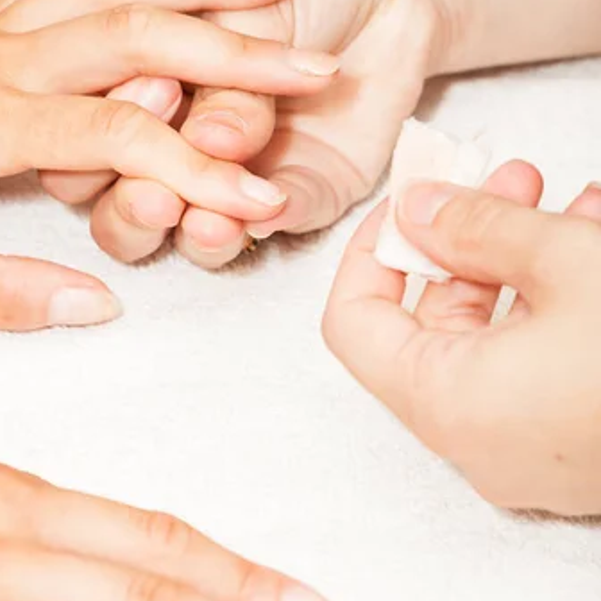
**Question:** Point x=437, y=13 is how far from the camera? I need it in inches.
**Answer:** 21.6

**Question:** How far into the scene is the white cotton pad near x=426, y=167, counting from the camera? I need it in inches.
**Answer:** 19.1

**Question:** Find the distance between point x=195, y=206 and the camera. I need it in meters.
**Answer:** 0.494

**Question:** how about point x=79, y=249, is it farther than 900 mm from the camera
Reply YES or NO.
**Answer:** NO.

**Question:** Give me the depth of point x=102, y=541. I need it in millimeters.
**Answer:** 462

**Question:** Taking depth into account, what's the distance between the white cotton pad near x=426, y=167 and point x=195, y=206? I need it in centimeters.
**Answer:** 5.3

